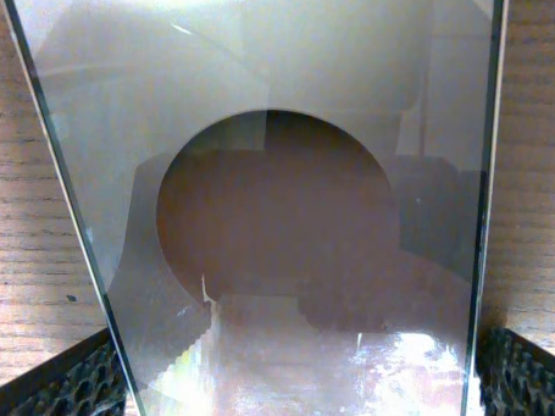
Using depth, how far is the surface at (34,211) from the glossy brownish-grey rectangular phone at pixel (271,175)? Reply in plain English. ~2.0 in
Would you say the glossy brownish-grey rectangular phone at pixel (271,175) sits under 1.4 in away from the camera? no
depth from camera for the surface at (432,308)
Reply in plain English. Estimated at 3.4 in.
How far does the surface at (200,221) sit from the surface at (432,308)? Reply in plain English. About 2.1 in.
